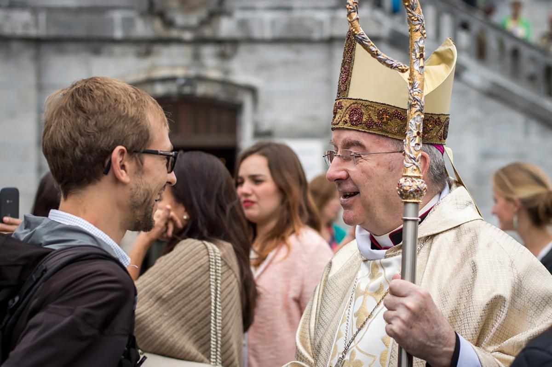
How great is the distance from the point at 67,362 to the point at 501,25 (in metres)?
10.6

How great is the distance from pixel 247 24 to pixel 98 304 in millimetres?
9106

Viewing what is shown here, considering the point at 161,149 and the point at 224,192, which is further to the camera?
the point at 224,192

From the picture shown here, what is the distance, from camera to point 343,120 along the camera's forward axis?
2.81 m

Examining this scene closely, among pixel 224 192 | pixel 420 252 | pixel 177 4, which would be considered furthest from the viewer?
pixel 177 4

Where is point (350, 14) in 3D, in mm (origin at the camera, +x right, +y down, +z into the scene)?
(219, -498, 2287)

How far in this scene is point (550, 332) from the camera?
167cm

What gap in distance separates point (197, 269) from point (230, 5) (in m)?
7.82

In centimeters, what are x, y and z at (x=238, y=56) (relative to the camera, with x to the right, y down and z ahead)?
(-52, -176, 1073)

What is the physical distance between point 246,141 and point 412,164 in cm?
863

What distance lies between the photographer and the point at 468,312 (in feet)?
7.86

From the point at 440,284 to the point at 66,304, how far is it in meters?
1.21

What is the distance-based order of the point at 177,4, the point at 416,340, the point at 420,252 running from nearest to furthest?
the point at 416,340 < the point at 420,252 < the point at 177,4

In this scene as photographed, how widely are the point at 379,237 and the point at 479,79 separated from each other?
8.36 m

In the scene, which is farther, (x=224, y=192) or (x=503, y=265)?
(x=224, y=192)

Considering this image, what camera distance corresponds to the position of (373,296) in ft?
9.25

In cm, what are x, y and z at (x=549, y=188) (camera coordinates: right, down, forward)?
(172, 3, 488)

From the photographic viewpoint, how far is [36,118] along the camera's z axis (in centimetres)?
1056

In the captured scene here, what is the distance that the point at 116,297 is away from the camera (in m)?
1.94

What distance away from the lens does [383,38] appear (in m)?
10.6

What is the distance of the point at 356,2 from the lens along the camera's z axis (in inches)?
88.7

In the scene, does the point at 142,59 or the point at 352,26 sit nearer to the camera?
the point at 352,26

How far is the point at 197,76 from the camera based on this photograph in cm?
1069
